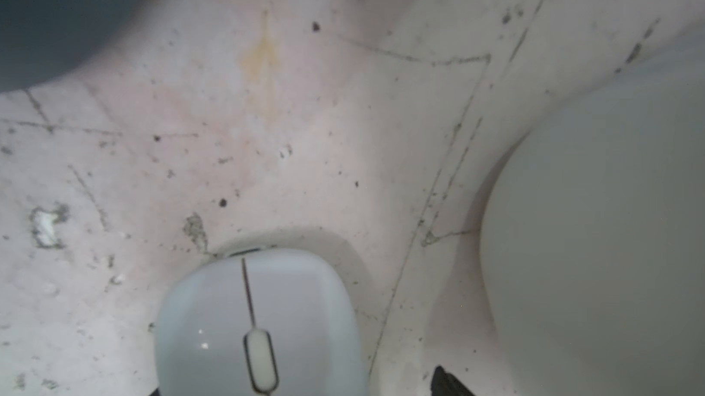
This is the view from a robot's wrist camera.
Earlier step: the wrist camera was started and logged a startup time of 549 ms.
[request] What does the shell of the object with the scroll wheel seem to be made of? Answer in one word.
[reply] Plastic
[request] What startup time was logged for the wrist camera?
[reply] The logged startup time was 549 ms.
[request] How far would my fingertips travel in a straight line to get to the slim glossy white computer mouse at pixel 260,370?
[reply] 3.0 cm
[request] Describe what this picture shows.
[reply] A white computer mouse sits on a scuffed, pale surface with dark marks and scratches, next to a large smooth white rounded object on the right and a dark rounded shape in the top left corner.
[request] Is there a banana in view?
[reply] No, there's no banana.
